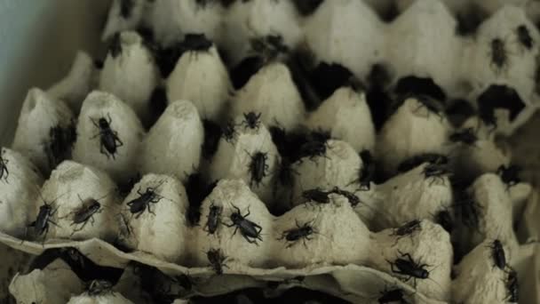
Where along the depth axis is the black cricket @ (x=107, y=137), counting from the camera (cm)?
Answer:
It's roughly 61.8 cm from the lens.
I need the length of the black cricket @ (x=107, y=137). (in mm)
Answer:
My estimate is 25 mm.
